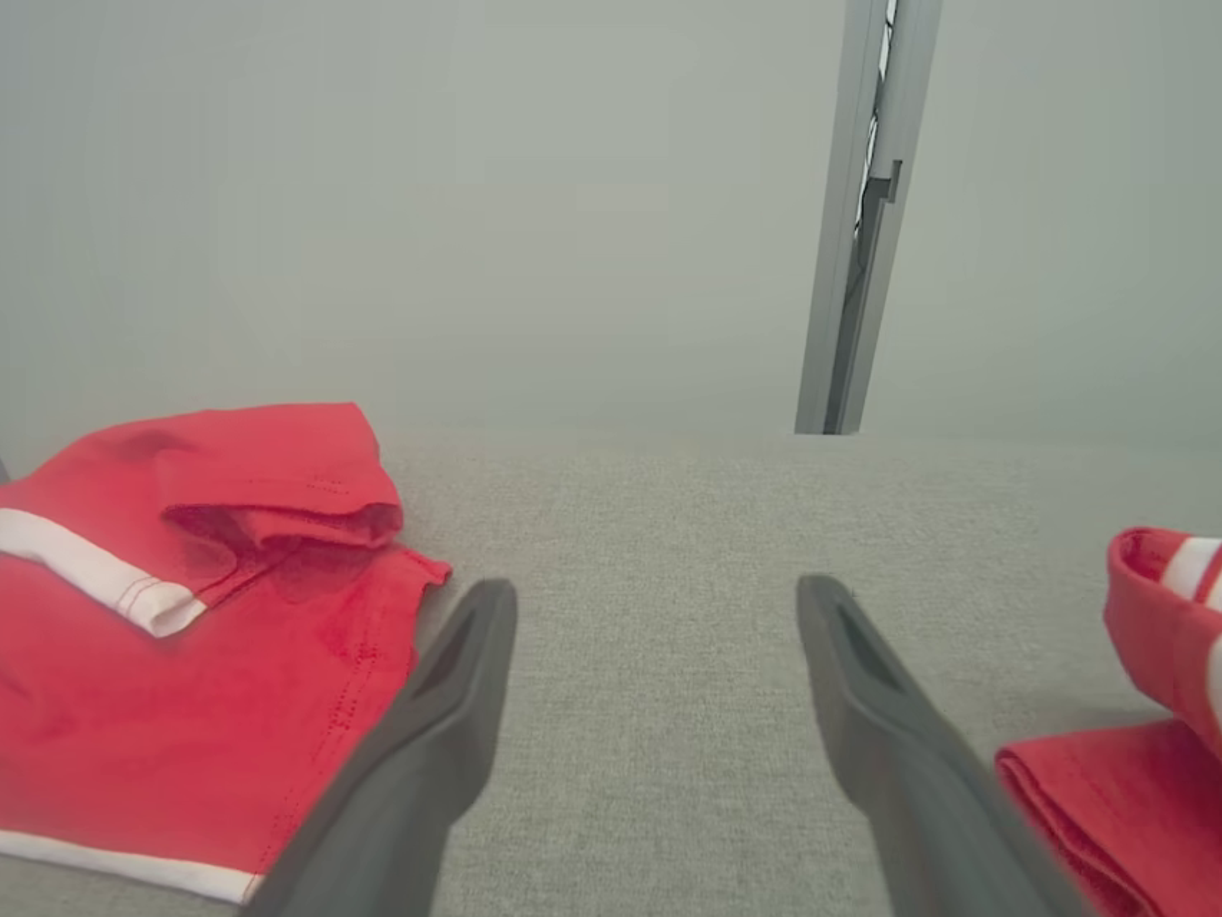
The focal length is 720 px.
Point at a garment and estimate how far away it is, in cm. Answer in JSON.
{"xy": [124, 729], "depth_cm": 21.5}
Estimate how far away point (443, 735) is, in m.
0.075
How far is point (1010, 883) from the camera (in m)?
0.060
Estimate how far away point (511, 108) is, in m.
0.617
